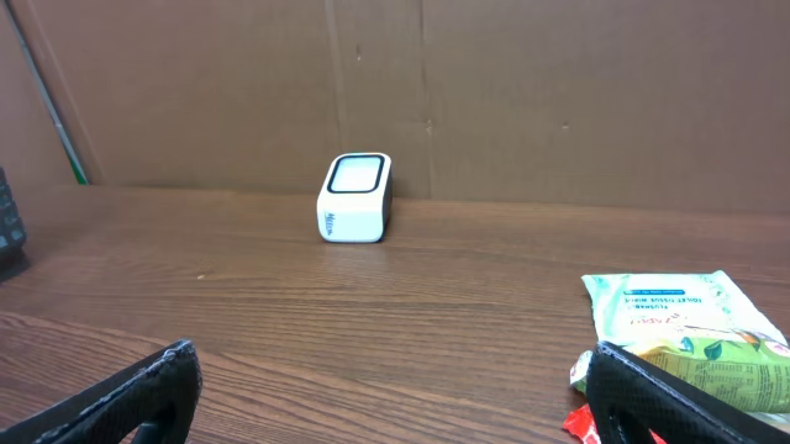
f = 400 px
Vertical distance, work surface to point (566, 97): 15.4 centimeters
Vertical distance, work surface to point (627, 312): 2.2 centimeters
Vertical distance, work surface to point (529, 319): 0.0 centimeters
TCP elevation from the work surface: 18.4 centimeters
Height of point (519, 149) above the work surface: 8.3 centimeters
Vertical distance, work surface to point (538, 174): 4.6 centimeters
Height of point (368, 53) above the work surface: 22.5 centimeters
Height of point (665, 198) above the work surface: 1.7 centimeters
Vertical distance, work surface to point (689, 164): 6.5 centimeters
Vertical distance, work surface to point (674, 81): 16.9 centimeters
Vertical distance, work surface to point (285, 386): 0.0 centimeters
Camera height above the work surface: 25.7 centimeters
